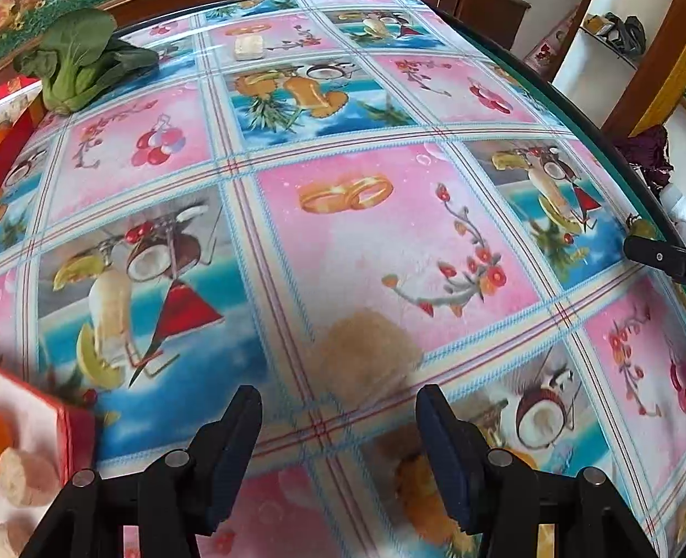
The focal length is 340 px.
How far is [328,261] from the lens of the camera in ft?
0.527

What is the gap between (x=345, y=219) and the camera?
174mm

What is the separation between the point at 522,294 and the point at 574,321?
1.56 inches

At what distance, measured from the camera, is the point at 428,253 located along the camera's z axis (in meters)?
0.170

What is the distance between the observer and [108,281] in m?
0.144

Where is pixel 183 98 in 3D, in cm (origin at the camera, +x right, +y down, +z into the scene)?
(-12.7, -14.8, 22.5)

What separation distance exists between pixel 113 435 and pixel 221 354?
6.3 centimetres

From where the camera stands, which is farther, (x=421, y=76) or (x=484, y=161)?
(x=421, y=76)

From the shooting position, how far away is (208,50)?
277mm

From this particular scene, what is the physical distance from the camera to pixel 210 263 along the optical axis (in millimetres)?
154

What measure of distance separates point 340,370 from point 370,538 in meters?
0.071

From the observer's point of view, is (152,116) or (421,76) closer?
(152,116)

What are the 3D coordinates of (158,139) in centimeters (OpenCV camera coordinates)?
(-12.7, -10.0, 19.8)

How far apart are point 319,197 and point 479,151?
12.7 cm

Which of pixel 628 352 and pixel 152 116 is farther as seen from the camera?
pixel 152 116

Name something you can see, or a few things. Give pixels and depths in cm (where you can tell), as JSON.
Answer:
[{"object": "red-rimmed white tray", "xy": [75, 433], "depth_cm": 8.7}, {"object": "pale banana slice", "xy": [366, 349], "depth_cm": 13.8}, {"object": "leafy green vegetable", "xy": [80, 63]}]

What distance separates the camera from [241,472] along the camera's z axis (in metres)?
0.085

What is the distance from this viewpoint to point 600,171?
9.64 inches
